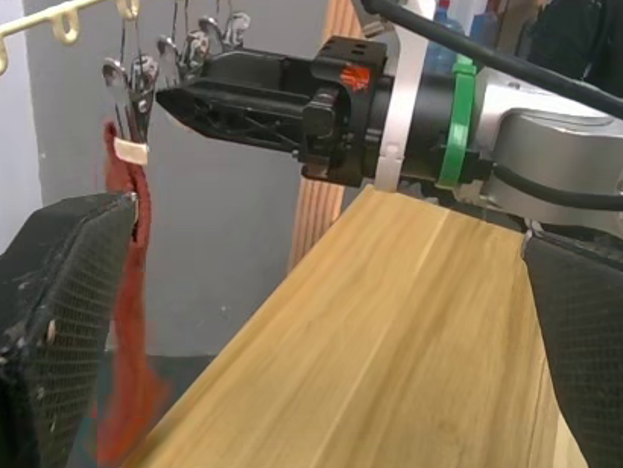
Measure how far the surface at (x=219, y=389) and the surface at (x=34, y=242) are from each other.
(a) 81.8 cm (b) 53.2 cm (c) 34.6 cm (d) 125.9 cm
(c) 34.6 cm
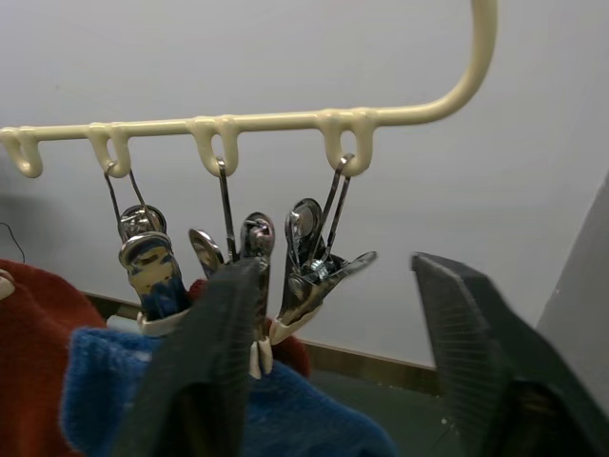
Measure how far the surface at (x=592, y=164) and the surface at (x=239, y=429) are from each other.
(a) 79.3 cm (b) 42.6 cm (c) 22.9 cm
(a) 79.3 cm
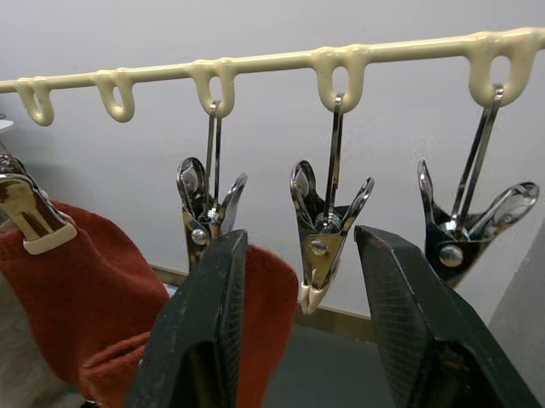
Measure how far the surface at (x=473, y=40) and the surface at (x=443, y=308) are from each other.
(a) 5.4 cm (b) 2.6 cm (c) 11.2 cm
(c) 11.2 cm
